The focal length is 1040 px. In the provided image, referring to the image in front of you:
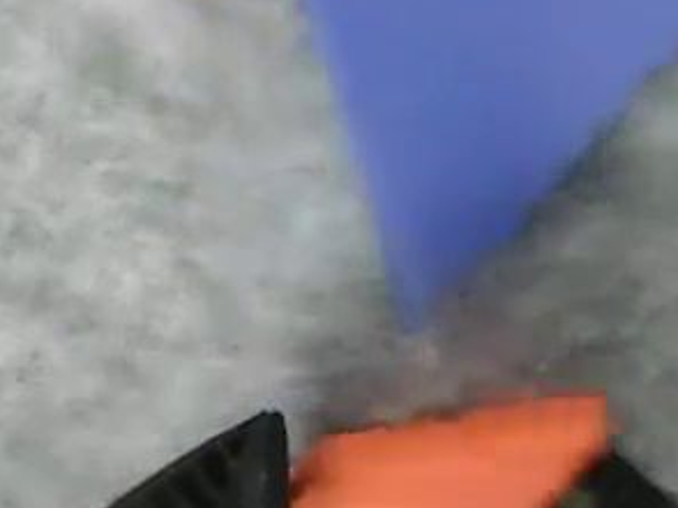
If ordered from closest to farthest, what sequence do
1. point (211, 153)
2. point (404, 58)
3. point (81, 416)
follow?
point (404, 58)
point (211, 153)
point (81, 416)

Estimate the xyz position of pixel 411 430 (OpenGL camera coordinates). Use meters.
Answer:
(0.008, -0.019, -0.114)

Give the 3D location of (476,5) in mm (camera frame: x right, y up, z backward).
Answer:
(10, 17, -73)

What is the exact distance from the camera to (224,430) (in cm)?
11.6

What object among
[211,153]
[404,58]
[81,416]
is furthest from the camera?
[81,416]

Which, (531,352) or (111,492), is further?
(111,492)

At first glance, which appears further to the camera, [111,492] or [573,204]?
[111,492]

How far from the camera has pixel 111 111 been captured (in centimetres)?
9.9

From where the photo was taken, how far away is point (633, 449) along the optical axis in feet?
0.368

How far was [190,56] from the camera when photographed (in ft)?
0.308

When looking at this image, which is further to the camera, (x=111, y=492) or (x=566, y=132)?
(x=111, y=492)

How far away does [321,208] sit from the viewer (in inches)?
3.98

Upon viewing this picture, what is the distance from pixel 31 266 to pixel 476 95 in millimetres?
57

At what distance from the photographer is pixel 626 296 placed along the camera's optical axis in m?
0.100

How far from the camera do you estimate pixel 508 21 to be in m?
0.074

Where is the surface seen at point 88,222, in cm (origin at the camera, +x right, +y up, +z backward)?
(-2.6, 0.3, -10.8)

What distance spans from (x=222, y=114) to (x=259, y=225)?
0.013 meters

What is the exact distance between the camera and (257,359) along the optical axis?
11.5 cm

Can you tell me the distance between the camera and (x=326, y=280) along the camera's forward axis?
0.106m

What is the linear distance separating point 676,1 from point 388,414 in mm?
58

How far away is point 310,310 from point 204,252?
1.3 centimetres
